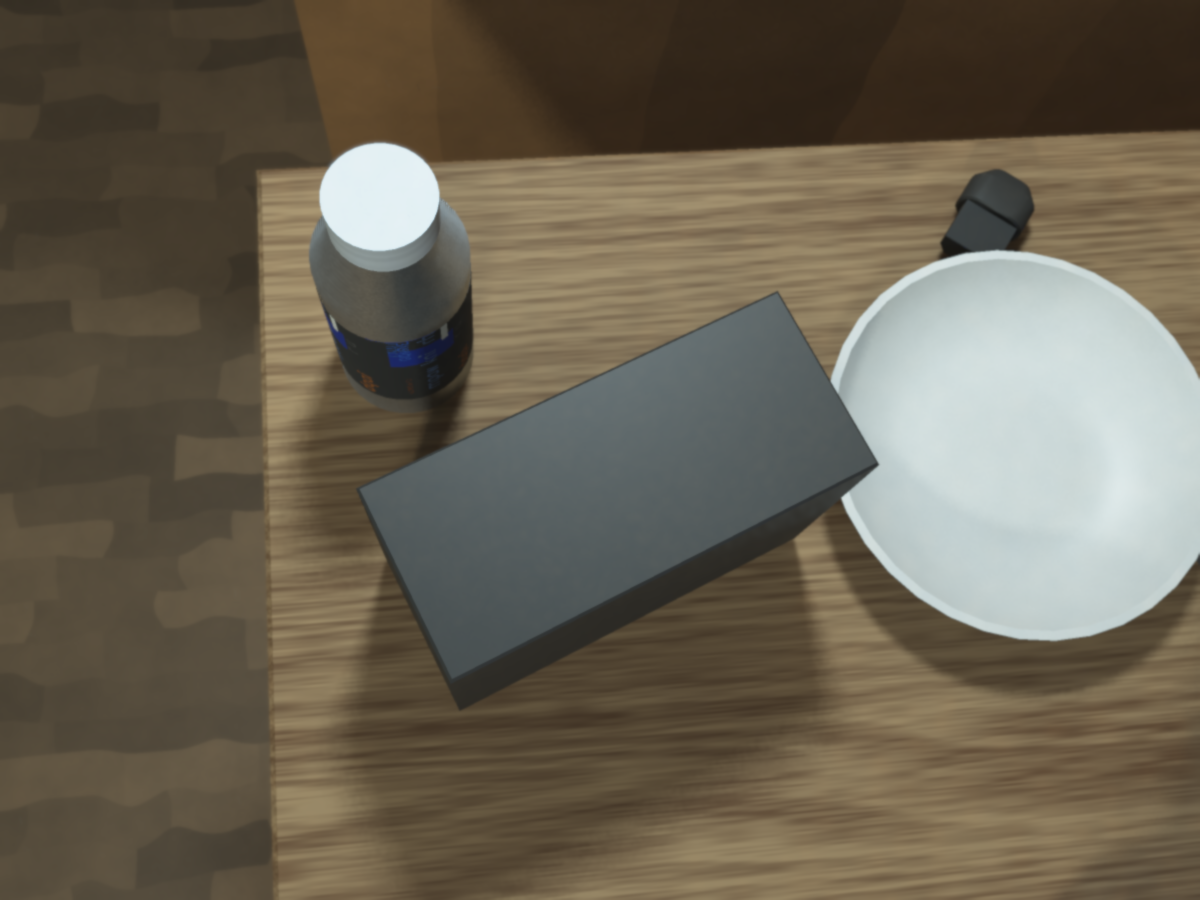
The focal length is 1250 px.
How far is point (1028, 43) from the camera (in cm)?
79.5
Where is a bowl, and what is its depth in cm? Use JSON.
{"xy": [1024, 445], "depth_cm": 43.3}
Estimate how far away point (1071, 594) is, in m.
0.41
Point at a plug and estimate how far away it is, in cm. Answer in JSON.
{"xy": [988, 214], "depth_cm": 44.5}
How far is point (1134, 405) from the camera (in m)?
0.43
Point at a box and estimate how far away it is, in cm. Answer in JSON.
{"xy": [615, 496], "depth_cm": 31.9}
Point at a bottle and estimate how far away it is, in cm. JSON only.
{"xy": [394, 279], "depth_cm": 33.2}
